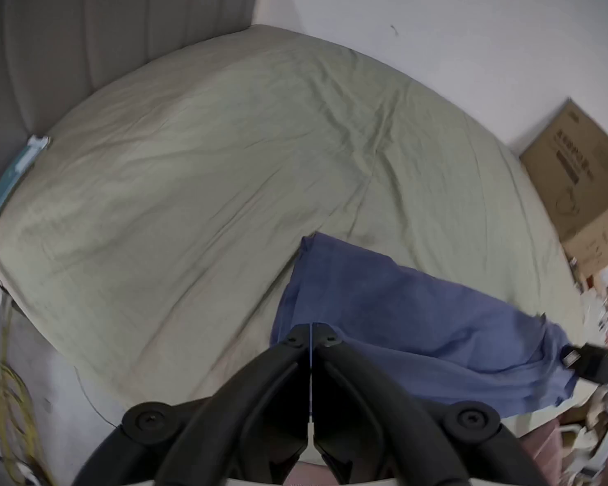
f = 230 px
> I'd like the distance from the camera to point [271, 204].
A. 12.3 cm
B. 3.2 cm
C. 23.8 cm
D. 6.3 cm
C
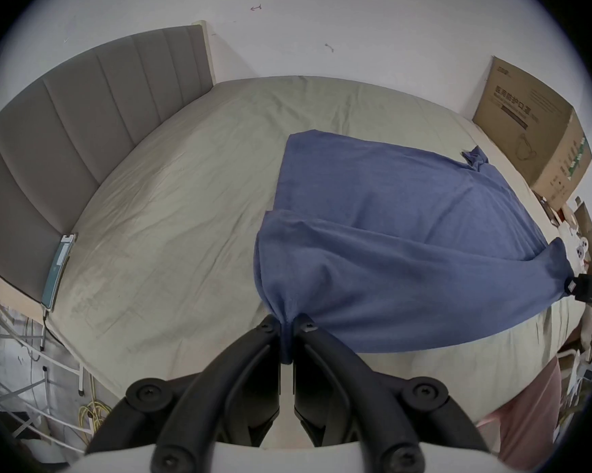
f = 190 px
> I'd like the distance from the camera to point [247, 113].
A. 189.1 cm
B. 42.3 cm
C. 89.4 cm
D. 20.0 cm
B
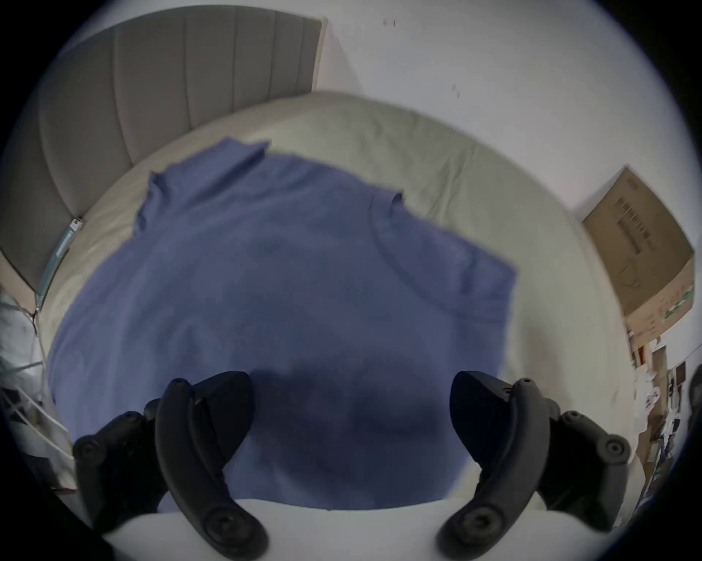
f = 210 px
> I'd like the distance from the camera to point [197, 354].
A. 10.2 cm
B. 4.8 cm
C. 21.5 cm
A
